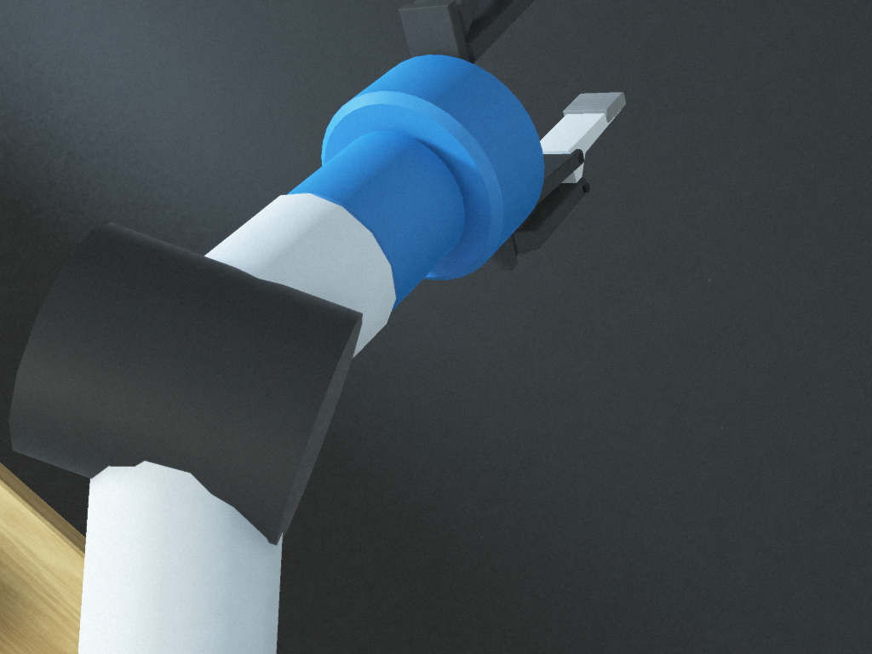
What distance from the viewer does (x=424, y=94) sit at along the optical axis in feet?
1.388

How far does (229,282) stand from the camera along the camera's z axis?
0.342m

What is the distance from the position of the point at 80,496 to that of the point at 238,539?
1094 mm

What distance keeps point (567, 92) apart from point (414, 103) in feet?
3.176

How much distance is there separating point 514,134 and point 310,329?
0.138 meters

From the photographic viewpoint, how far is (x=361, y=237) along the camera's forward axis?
384 millimetres

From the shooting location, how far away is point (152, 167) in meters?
1.358

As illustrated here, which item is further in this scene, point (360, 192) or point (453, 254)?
point (453, 254)

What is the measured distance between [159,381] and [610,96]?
320 millimetres

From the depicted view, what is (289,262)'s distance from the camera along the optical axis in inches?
14.33

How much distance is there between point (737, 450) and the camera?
4.462 ft

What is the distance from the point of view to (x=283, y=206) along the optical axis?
38.7cm

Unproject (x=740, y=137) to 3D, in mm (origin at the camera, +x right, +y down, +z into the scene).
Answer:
(347, -216, 1358)

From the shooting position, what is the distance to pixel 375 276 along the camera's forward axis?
0.384 metres

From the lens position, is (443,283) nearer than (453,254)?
No

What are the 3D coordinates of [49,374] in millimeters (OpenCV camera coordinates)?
(-104, 13, 323)

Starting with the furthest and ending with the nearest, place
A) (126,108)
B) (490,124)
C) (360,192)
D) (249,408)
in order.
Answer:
1. (126,108)
2. (490,124)
3. (360,192)
4. (249,408)

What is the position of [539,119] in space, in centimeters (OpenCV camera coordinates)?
(11.8, -23.6, 135.8)

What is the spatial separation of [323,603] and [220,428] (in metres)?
1.080

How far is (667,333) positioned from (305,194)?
101.7cm

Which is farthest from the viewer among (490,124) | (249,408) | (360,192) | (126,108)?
(126,108)

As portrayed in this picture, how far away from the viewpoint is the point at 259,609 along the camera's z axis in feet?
1.110
